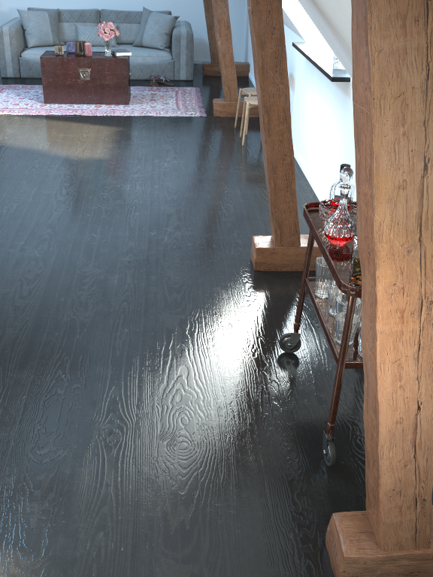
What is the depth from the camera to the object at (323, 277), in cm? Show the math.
Edges: (322, 256), (321, 298)
Real size across the line of sight ≈ 17.1 cm
Size in the image = √((322 − 321)² + (298 − 256)²) = 42 px
Focal length ≈ 670 px
Distance from the camera = focal length × real size / size in the image = 670 × 17.1 / 42 = 272.8 cm
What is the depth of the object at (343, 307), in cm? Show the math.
Edges: (342, 293), (342, 320)
Real size across the line of sight ≈ 10.2 cm
Size in the image = 320 − 293 = 27 px
Distance from the camera = focal length × real size / size in the image = 670 × 10.2 / 27 = 253.1 cm
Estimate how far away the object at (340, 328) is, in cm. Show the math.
Edges: (340, 312), (340, 344)
Real size across the line of sight ≈ 11.6 cm
Size in the image = 344 − 312 = 32 px
Distance from the camera = focal length × real size / size in the image = 670 × 11.6 / 32 = 242.9 cm
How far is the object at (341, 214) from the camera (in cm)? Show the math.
Edges: (343, 164), (342, 246)
Real size across the line of sight ≈ 29.4 cm
Size in the image = √((343 − 342)² + (246 − 164)²) = 82 px
Distance from the camera = focal length × real size / size in the image = 670 × 29.4 / 82 = 240.2 cm
